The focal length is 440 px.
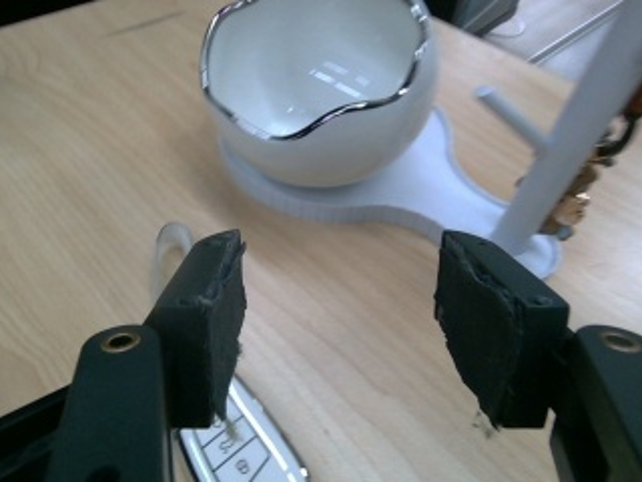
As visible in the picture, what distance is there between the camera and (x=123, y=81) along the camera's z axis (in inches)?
13.95

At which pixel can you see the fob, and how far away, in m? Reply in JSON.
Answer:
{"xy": [227, 454], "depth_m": 0.174}

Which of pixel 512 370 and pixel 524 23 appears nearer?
pixel 512 370

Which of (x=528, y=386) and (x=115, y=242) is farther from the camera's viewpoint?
(x=115, y=242)

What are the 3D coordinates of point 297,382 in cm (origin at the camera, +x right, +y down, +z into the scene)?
(-1.1, 6.8, 21.0)

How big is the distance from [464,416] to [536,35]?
209.5 centimetres

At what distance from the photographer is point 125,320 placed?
22.3cm

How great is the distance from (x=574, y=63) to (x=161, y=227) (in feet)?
6.51

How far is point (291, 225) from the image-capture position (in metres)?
0.27

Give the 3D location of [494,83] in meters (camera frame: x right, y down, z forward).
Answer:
(0.153, -0.140, 0.390)

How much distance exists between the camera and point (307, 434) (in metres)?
0.20

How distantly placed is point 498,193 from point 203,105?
0.755 feet

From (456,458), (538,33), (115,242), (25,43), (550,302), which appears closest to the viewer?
(550,302)

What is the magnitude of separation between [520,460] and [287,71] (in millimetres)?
258

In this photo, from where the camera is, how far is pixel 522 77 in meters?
0.40

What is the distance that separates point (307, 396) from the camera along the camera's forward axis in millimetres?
206

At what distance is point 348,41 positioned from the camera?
282mm

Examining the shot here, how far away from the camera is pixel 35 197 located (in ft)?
0.89
